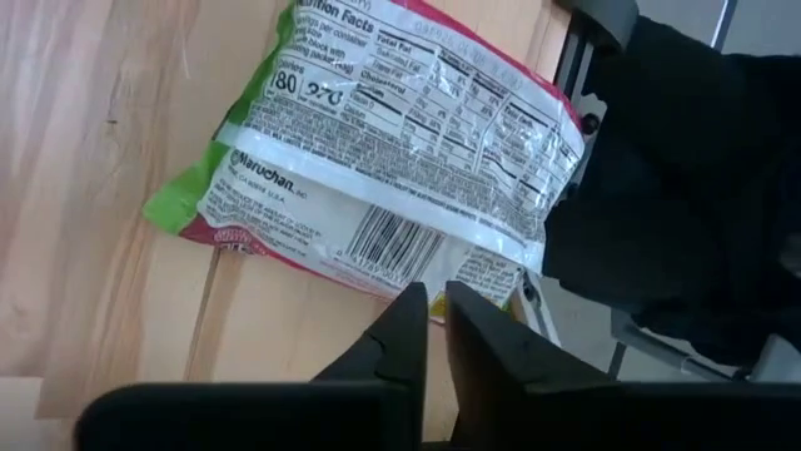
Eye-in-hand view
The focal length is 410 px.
1. With respect to the gripper, is the packet located on the left or on the right?
1: right
2: left
2
2. What distance separates the packet from the camera?
1: 13 cm
2: 7 cm
3: 25 cm
4: 49 cm
1
3. Compute the up-down displacement of the packet from the gripper's pointing axis in the end effector's frame.
1: 3 cm up
2: 3 cm down
1
